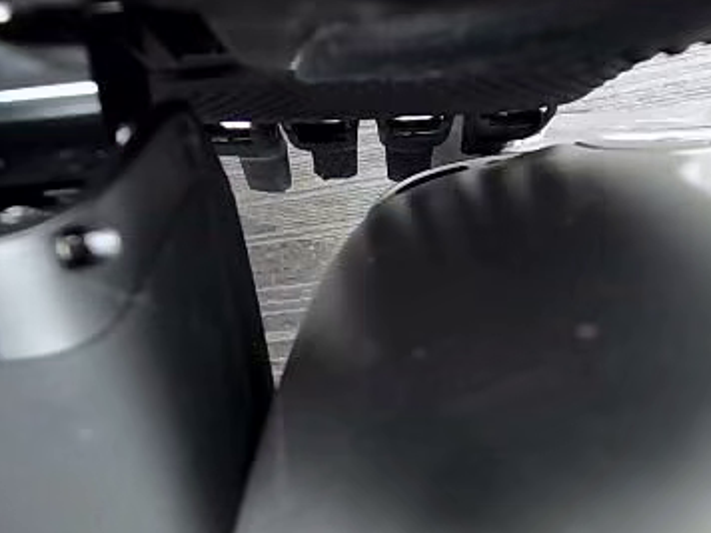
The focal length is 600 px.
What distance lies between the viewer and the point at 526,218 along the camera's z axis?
102mm

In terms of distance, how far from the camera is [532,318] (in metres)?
0.085

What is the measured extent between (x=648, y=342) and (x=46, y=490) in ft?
0.236

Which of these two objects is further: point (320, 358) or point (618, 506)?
point (320, 358)

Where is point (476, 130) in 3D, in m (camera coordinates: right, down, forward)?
(0.025, -0.028, 0.127)

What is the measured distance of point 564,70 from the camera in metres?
0.068

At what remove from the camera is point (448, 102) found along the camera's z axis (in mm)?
74

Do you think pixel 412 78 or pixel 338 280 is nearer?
pixel 412 78

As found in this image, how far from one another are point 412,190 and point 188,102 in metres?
0.066

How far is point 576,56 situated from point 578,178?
0.156ft

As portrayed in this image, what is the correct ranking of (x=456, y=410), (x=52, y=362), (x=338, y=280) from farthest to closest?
(x=338, y=280) → (x=456, y=410) → (x=52, y=362)

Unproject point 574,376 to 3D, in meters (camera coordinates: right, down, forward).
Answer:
(0.028, 0.014, 0.076)

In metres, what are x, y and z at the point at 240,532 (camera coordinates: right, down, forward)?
(-0.013, 0.029, 0.065)

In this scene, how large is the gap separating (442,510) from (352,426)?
16 millimetres

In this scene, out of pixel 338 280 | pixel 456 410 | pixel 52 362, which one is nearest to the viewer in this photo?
pixel 52 362

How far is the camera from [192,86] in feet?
0.214

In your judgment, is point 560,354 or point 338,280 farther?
point 338,280

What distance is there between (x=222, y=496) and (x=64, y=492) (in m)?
0.016

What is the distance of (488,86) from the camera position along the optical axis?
0.225 ft

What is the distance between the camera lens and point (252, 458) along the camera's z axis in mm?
70

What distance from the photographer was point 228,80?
6.5 centimetres

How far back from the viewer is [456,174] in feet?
0.413
